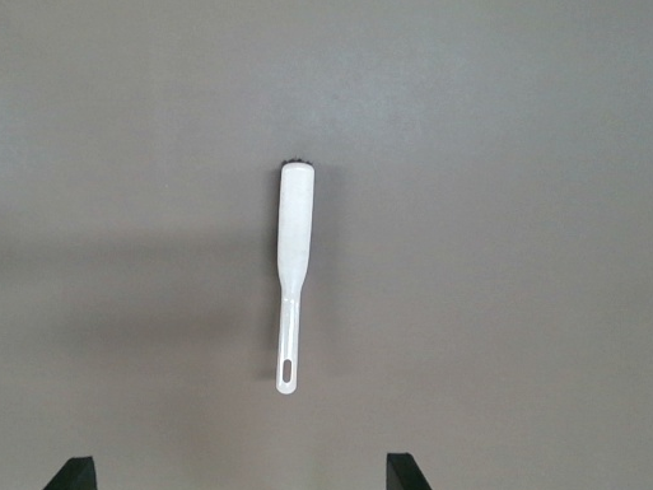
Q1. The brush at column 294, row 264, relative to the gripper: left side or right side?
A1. right

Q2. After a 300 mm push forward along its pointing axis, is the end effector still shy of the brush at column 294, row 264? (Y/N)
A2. Y

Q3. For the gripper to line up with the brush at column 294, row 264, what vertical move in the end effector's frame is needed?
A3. 33 mm up

